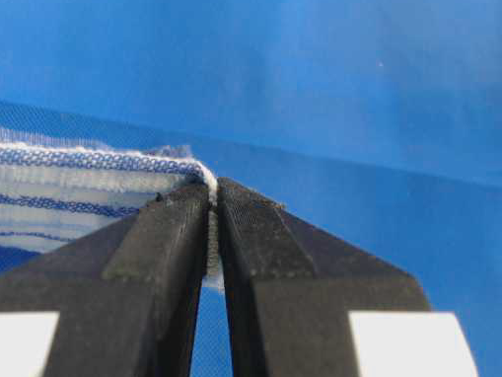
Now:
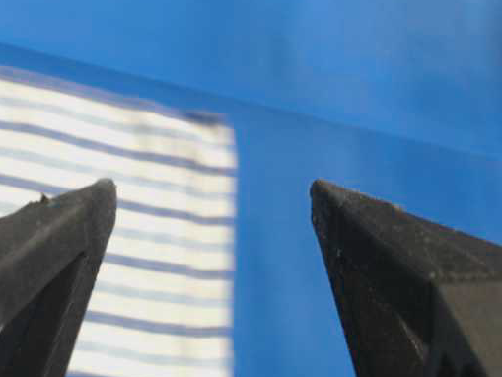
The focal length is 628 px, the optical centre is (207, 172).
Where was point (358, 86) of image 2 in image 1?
[346, 108]
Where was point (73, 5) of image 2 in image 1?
out of view
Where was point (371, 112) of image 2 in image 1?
[363, 139]
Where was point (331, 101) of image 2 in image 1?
[314, 128]
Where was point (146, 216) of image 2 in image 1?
hidden
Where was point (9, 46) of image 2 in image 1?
out of view
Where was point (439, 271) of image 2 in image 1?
on the gripper
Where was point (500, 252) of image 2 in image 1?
on the gripper
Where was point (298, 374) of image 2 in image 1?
out of view
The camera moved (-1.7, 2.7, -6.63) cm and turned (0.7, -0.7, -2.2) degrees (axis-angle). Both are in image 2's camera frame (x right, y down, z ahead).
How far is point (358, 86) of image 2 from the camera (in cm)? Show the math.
In image 1: (346, 108)
Lens distortion: small
Without the rotation = (346, 108) rotated by (-0.7, 0.7, 2.2) degrees = (356, 121)
Parallax in y = 121 - 86 = 35 px
Pixels from centre = 121 - 172 = -51 px
Depth = (focal length × move down - pixels from centre × move ahead) / parallax = (628 × 2.7 - (-51) × (-6.63)) / 35 = (1695.6 - 338.13) / 35 = 1357.47 / 35 = 38.8 cm
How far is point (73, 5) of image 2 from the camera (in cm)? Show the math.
In image 1: out of view, so can't triangulate
Depth by eye ≈ 34.1 cm
